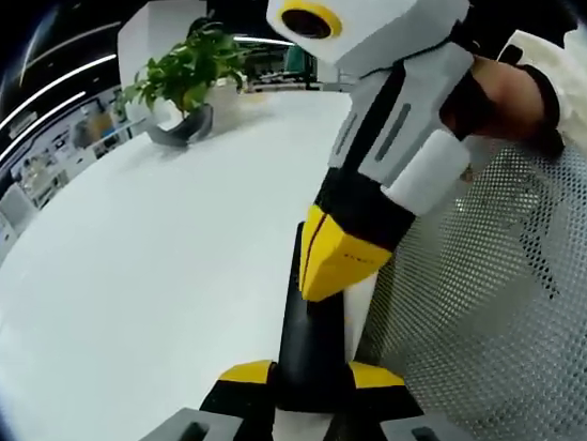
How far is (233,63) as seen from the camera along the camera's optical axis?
516 millimetres

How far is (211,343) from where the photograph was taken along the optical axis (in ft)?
0.416

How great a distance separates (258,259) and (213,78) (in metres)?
0.516

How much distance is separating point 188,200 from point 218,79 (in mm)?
392

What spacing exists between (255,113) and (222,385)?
2.493 feet

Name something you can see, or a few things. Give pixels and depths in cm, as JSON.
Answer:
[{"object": "remote control", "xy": [311, 332], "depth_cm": 10.4}, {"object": "potted plant", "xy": [189, 76], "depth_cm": 42.9}, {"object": "white counter", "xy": [142, 285], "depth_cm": 16.8}]

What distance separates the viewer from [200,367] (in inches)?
4.43

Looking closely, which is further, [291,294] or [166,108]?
[166,108]

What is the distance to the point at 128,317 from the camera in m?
0.141

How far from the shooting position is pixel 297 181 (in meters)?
0.284

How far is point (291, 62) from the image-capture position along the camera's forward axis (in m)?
1.424

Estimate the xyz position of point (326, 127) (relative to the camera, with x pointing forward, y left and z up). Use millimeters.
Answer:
(493, -72, 217)

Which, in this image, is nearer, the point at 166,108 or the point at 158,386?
the point at 158,386

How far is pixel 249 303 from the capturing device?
15.1cm

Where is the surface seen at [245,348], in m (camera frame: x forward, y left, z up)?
(0.123, 0.032, -0.079)

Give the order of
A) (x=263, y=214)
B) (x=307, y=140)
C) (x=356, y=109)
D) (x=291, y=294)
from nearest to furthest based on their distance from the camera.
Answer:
1. (x=356, y=109)
2. (x=291, y=294)
3. (x=263, y=214)
4. (x=307, y=140)

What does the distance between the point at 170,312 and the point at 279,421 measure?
113mm

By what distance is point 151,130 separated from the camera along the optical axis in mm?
404
